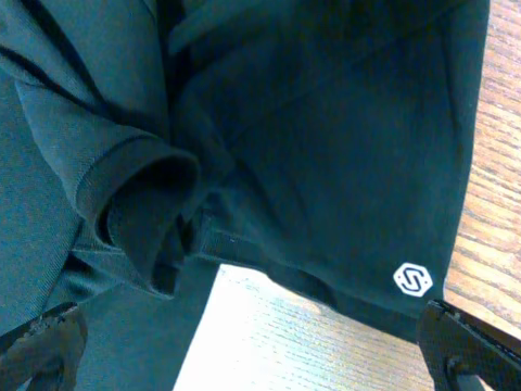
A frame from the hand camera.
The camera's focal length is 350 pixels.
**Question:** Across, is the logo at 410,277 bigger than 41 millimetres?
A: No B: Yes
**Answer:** A: No

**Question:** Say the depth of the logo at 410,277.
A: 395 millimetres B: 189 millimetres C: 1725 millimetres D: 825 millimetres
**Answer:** B: 189 millimetres

